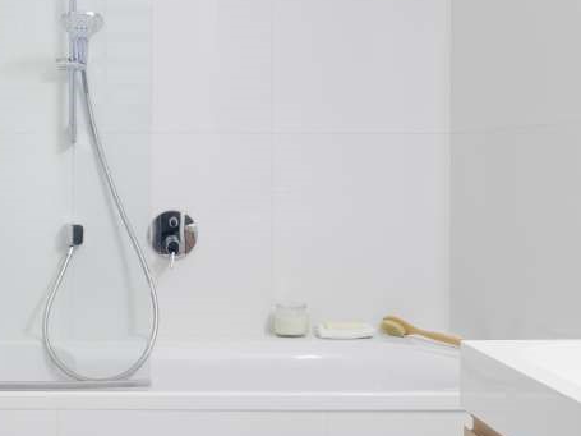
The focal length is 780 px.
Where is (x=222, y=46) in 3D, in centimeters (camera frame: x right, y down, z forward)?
(-21, -54, 243)

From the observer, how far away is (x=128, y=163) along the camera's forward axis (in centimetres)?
170

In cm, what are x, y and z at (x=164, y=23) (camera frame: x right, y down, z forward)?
(-40, -61, 242)

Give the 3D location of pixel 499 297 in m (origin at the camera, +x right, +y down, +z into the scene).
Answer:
(0.57, 0.21, 2.19)

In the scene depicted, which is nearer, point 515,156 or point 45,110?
point 45,110

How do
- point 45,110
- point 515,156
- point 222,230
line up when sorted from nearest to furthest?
1. point 45,110
2. point 515,156
3. point 222,230

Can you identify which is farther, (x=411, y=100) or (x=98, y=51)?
(x=411, y=100)

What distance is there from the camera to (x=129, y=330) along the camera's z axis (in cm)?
173

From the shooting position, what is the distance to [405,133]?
98.6 inches

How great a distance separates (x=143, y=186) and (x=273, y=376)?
0.81 meters

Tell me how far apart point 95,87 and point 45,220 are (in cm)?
31

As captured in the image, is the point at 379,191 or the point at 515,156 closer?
the point at 515,156

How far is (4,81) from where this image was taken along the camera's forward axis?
65.4 inches

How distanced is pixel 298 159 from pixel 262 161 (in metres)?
0.11

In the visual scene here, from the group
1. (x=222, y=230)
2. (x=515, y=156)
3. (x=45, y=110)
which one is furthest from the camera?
(x=222, y=230)

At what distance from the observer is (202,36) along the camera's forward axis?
2.42m

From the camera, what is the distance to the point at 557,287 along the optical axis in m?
1.86

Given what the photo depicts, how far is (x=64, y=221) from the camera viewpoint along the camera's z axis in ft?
5.51

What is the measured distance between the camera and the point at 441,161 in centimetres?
252

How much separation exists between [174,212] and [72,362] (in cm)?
81

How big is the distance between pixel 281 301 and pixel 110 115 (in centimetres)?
100

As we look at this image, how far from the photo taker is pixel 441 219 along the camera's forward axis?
2.53 metres

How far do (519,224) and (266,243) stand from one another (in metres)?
0.79
